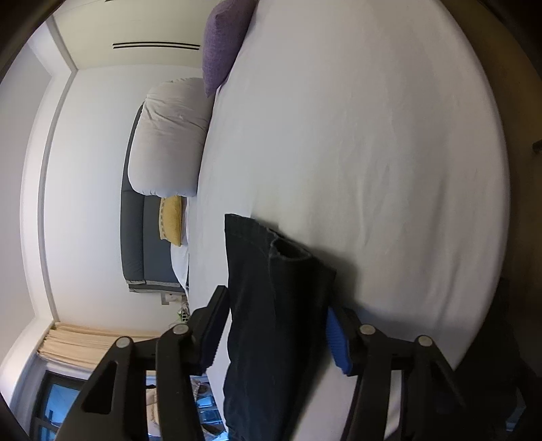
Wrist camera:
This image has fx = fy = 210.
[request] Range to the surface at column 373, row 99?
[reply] approximately 10.4 centimetres
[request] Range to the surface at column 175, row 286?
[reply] approximately 191.6 centimetres
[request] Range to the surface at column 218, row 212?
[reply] approximately 50.7 centimetres
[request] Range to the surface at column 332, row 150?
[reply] approximately 14.5 centimetres
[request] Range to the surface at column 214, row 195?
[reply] approximately 56.5 centimetres
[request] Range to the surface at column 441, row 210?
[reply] approximately 7.2 centimetres
